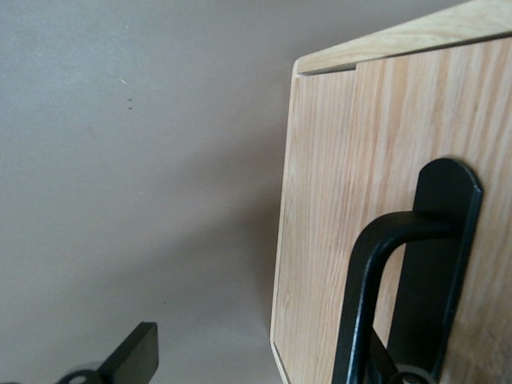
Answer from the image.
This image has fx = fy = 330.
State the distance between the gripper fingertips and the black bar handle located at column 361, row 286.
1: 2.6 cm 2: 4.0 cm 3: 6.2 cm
3: 6.2 cm
